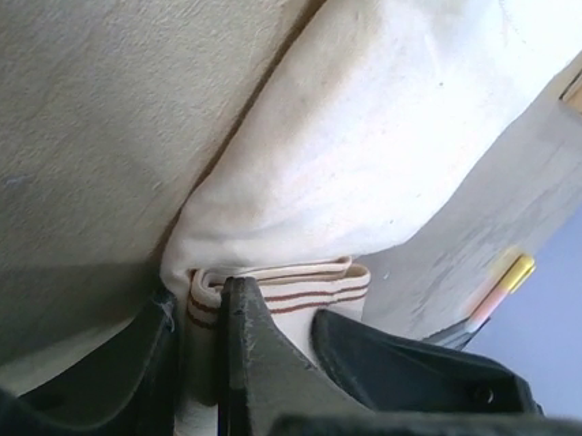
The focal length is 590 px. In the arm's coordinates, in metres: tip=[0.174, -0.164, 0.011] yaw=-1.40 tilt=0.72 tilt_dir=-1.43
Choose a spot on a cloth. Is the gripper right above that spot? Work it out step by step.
Cloth: at (395, 105)
Going straight down, the gripper lands at: (195, 269)
Error right in the image ≈ 0.046 m
Error up in the image ≈ 0.042 m
Image right, in the arm's axes = (cos(yaw), sin(yaw)) = (cos(-1.40), sin(-1.40)) = (0.170, -0.985)
Image up, in the arm's axes = (-sin(yaw), cos(yaw)) = (0.985, 0.170)
Move = error right * image right + error up * image up = 0.046 * (0.170, -0.985) + 0.042 * (0.985, 0.170) = (0.049, -0.038) m
Target = tip + move = (0.174, -0.164) + (0.049, -0.038) = (0.223, -0.202) m
Distance to move = sqrt(0.049^2 + (-0.038)^2) = 0.062 m
Lined up (within 0.02 m)? 0.062 >= 0.02, so no
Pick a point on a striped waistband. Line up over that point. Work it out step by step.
Striped waistband: at (300, 289)
Going straight down, the gripper lands at: (195, 269)
Error right in the image ≈ 0.023 m
Error up in the image ≈ -0.013 m
Image right, in the arm's axes = (cos(yaw), sin(yaw)) = (cos(-1.40), sin(-1.40)) = (0.170, -0.985)
Image up, in the arm's axes = (-sin(yaw), cos(yaw)) = (0.985, 0.170)
Move = error right * image right + error up * image up = 0.023 * (0.170, -0.985) + (-0.013) * (0.985, 0.170) = (-0.009, -0.025) m
Target = tip + move = (0.174, -0.164) + (-0.009, -0.025) = (0.165, -0.189) m
Distance to move = sqrt((-0.009)^2 + (-0.025)^2) = 0.027 m
Lined up before the move (within 0.02 m)? 0.027 >= 0.02, so no
